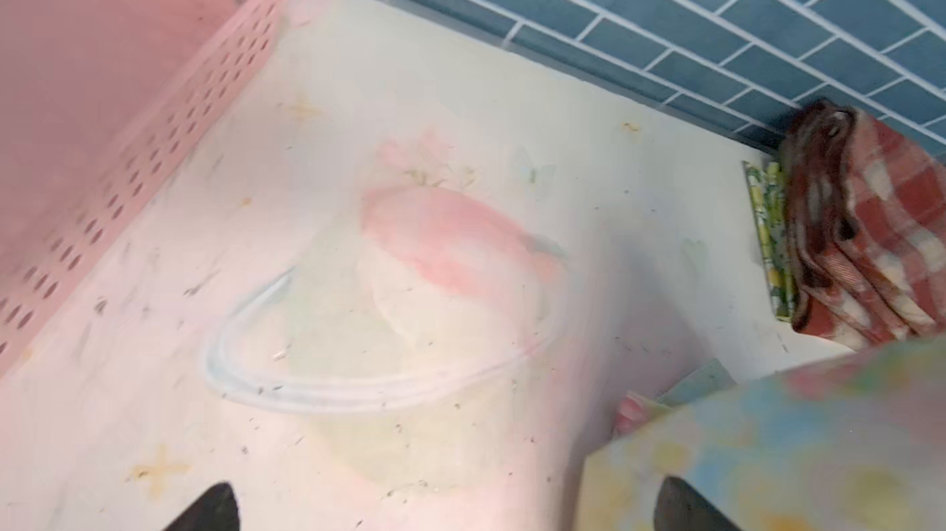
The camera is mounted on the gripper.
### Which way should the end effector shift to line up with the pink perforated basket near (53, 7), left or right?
left

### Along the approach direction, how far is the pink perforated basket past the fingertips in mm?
236

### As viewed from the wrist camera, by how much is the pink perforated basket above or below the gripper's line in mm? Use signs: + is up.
+81

